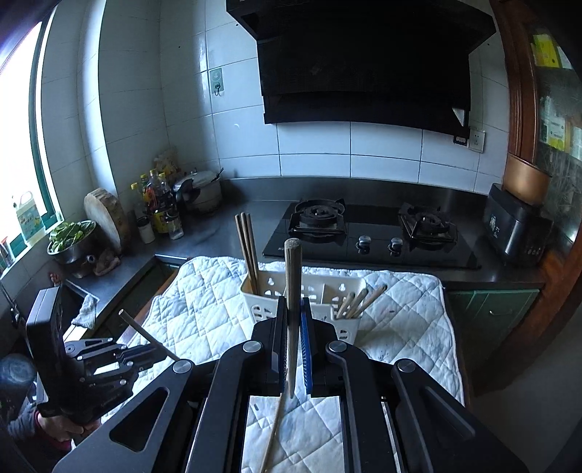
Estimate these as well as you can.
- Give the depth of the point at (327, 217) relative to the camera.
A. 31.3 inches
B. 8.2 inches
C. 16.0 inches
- A. 31.3 inches
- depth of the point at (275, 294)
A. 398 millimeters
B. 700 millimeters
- A. 398 millimeters
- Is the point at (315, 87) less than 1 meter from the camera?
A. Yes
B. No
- A. Yes
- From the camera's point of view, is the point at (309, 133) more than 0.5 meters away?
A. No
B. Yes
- B. Yes
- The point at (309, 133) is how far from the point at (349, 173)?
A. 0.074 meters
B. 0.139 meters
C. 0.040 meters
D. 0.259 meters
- D. 0.259 meters
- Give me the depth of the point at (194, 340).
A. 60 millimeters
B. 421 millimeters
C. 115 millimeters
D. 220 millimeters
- B. 421 millimeters
